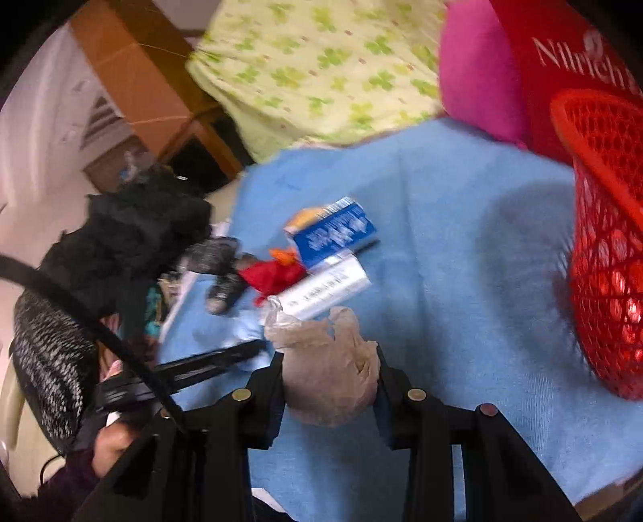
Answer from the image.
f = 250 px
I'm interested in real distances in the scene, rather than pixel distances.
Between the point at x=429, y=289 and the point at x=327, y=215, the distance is 4.9 inches.
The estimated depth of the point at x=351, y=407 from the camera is 3.5 inches.
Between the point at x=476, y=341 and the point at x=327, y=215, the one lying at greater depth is the point at x=327, y=215.
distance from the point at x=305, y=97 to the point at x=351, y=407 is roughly 40.2 inches
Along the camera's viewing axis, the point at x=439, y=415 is 2.5 inches out.
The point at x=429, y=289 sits 8.1 inches from the camera.
